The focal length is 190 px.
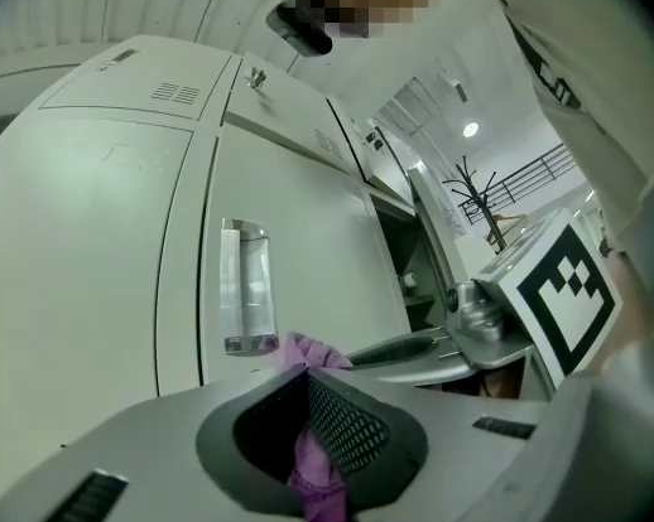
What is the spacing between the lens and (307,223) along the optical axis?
0.710 ft

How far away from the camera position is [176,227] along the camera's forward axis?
5.30 inches

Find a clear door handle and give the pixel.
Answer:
[245,290]

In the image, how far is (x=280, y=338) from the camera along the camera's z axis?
14.1 cm

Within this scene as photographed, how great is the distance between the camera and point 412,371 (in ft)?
0.278

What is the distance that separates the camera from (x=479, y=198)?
1.102m

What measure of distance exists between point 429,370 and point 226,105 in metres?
0.399

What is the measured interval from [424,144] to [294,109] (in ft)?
17.843

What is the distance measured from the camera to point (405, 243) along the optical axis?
587 mm

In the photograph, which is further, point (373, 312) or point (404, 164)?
point (404, 164)

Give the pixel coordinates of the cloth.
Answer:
[313,457]

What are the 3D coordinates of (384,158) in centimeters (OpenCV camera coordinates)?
(17.8, -31.4, 53.8)

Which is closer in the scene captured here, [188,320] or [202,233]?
[188,320]

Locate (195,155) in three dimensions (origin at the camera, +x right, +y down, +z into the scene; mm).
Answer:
(-145, -121, 170)

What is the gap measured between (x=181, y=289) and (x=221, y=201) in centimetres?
8.2

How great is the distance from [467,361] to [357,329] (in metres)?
0.141

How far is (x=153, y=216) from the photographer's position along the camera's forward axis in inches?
4.90

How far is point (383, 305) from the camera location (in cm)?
26.1

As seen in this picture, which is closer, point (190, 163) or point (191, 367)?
point (191, 367)
